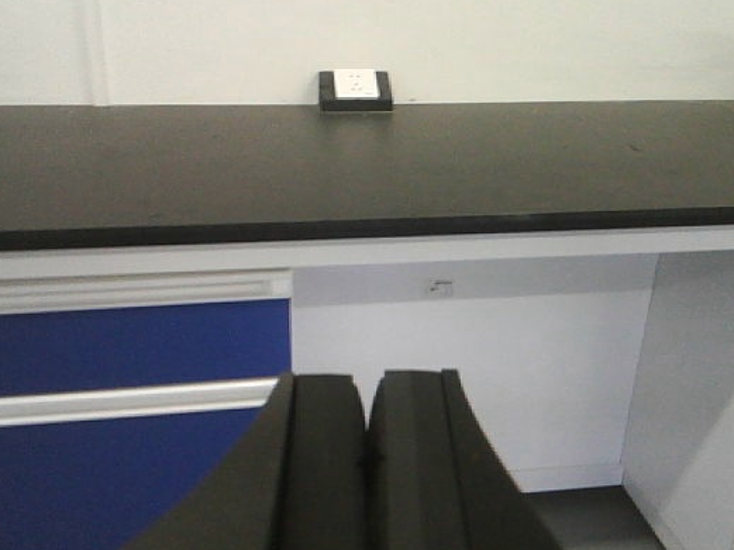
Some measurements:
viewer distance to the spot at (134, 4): 51.4 inches
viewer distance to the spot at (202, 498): 3.3 inches
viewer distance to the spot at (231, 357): 33.1 inches
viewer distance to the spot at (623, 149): 42.8 inches
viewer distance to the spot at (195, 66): 53.6 inches
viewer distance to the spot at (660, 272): 47.4 inches
